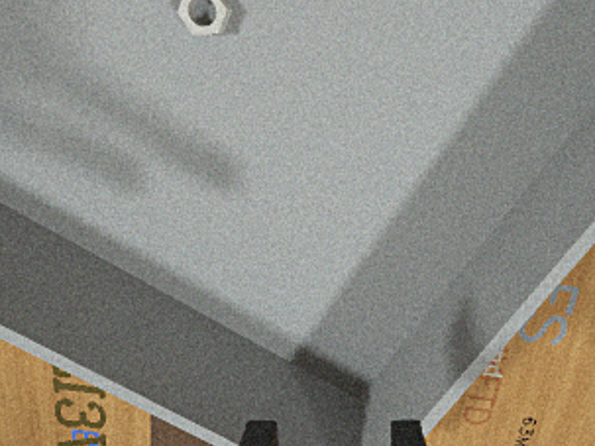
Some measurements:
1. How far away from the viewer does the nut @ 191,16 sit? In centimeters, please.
17.8 cm.
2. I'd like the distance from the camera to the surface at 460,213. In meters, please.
0.192 m.
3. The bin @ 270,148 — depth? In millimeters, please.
194 mm.
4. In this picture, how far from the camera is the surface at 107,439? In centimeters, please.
25.2 cm.
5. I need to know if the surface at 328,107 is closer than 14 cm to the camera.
No.
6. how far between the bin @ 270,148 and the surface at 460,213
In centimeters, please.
6.9 cm.
